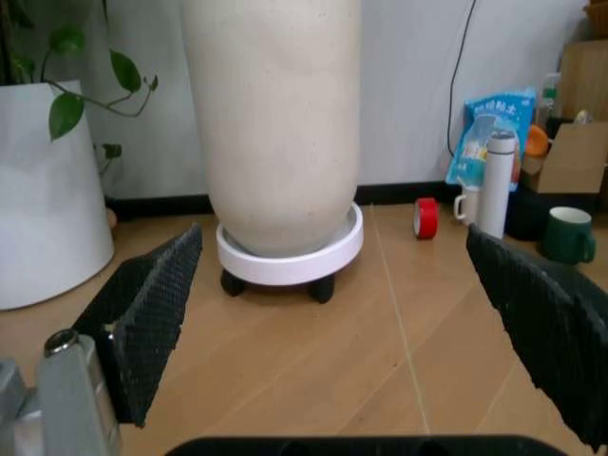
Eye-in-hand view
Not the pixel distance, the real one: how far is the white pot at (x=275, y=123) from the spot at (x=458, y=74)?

Roughly 76 centimeters in a straight line.

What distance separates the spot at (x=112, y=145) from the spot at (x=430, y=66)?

roughly 112 centimeters

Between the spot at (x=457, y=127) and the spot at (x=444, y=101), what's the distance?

It's about 9 centimeters.

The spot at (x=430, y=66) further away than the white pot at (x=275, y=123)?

Yes.

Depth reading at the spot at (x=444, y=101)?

Close to 104 centimeters.

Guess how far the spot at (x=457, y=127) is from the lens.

About 106 centimeters.

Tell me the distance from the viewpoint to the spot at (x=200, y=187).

Depth: 121 centimeters.

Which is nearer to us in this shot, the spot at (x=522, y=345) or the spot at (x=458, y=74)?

The nearer one is the spot at (x=522, y=345).

